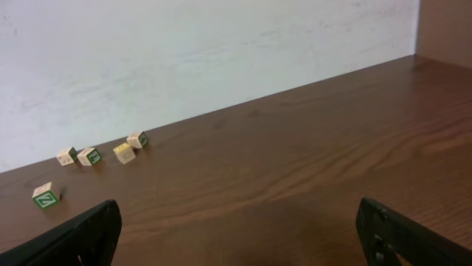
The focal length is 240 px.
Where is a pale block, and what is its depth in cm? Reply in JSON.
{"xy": [123, 151], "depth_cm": 49.5}
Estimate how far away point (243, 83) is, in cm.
60.4
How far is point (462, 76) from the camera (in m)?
0.488
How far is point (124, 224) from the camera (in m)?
0.348
